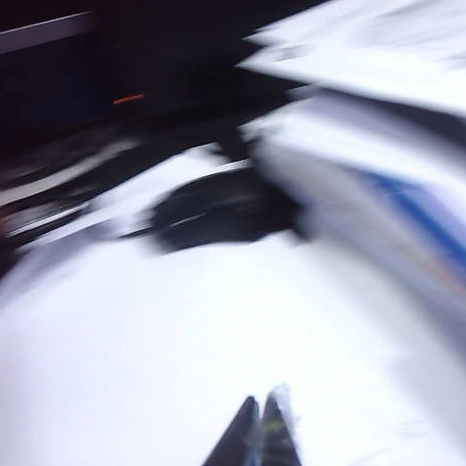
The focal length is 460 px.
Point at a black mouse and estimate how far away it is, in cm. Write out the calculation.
Location: (230, 206)
Endpoints: (152, 222), (288, 197)
Apparent size = √((288 − 152)² + (222 − 197)²) = 138 px
Physical size ≈ 10.3 cm
Distance = focal length × physical size ÷ apparent size = 460 × 10.3 ÷ 138 = 34.3 cm
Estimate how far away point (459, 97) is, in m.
0.231
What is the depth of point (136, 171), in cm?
44.3
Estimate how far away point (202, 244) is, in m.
0.346
